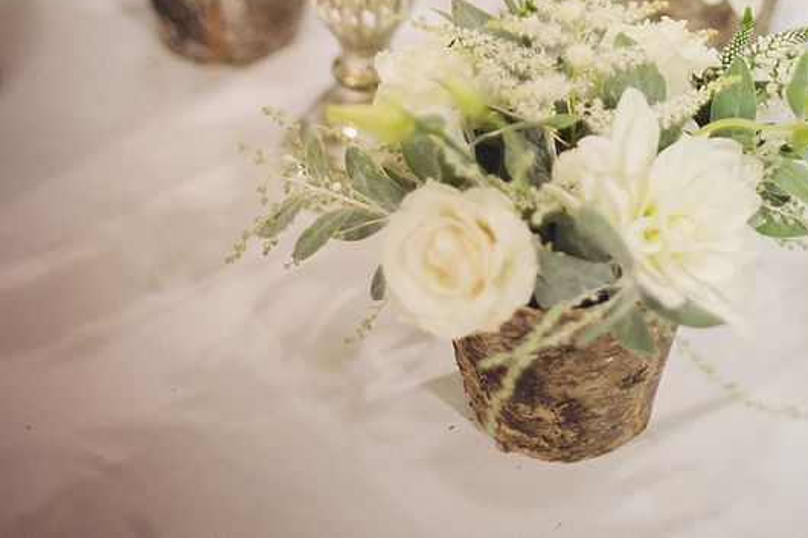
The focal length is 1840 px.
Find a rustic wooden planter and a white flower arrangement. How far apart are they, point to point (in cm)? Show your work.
Rustic wooden planter: at (564, 390), depth ≈ 75.5 cm
White flower arrangement: at (583, 156), depth ≈ 70.6 cm
Offset across the image ≈ 10.1 cm
Depth offset = 75.5 − 70.6 = 4.9 cm
Straight-line distance = √(offset across the image² + depth offset²) = √(10.1² + 4.9²) = 11.2 cm
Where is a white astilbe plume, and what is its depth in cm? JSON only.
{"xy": [566, 16], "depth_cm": 73.3}
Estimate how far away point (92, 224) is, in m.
0.92
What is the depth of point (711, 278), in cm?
69.6
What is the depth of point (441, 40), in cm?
77.1
